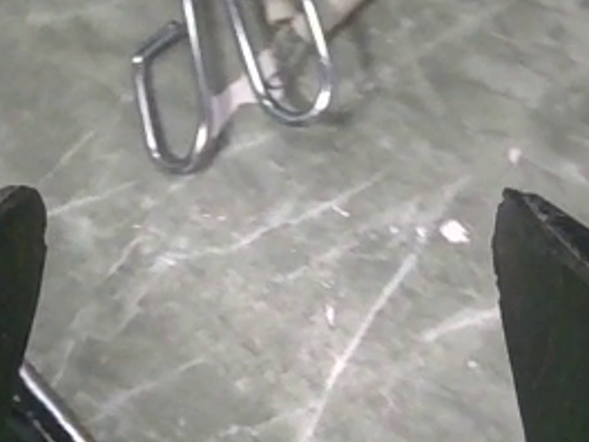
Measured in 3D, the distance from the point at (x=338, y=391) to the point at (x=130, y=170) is 10.3 centimeters.
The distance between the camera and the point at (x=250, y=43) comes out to 30.5 centimeters.
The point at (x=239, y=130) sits 31.8 centimeters from the camera.
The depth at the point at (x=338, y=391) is 30.4 centimeters.
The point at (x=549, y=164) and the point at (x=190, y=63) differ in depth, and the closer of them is the point at (x=549, y=164).
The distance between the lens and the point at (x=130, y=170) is 33.4 centimeters.
